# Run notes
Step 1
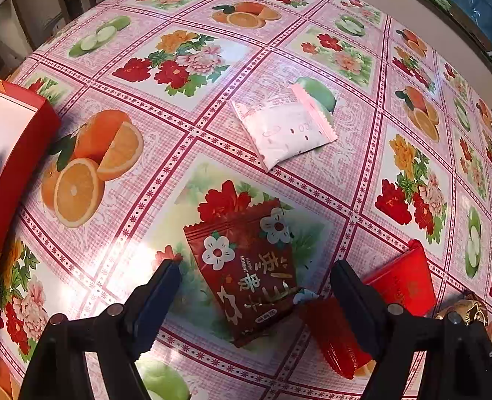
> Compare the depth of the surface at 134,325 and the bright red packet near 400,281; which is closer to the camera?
surface at 134,325
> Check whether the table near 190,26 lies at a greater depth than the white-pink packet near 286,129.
yes
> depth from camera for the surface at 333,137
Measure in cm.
15.7
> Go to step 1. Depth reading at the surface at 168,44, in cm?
17.4
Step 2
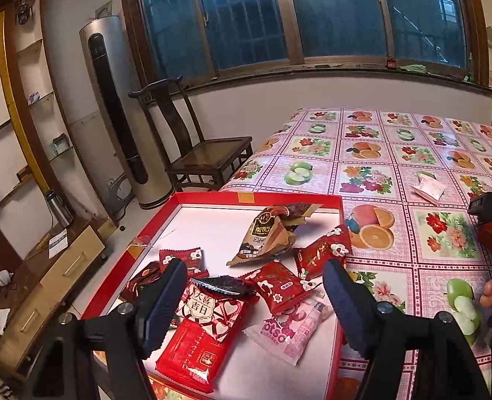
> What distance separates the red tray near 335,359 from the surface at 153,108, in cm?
167.3
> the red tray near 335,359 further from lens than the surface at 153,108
no
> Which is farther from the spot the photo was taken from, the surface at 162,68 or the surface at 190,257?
surface at 162,68
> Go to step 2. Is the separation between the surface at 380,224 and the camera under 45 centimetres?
yes
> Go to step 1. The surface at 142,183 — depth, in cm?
13.2
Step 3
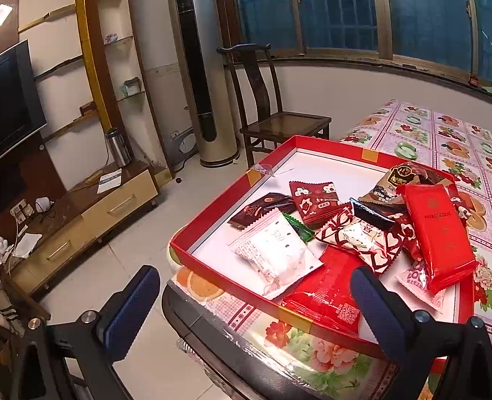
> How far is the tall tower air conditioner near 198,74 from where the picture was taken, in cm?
154.0
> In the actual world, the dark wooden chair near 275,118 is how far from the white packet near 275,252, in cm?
138.2
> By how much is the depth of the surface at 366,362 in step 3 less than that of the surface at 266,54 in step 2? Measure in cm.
128.3
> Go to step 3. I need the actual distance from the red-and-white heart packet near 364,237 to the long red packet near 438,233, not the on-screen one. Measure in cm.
6.9
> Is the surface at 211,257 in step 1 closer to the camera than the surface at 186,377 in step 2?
yes
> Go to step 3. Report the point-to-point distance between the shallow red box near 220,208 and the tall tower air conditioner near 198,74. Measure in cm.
165.9
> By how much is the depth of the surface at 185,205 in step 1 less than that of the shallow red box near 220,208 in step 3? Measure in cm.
11.2
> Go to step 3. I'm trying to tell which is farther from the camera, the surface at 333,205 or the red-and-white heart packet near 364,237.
surface at 333,205
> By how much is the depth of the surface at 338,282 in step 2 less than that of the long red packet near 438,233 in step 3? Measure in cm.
4.8
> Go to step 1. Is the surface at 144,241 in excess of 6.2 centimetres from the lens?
yes
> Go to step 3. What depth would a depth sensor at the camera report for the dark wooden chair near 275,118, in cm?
141.8
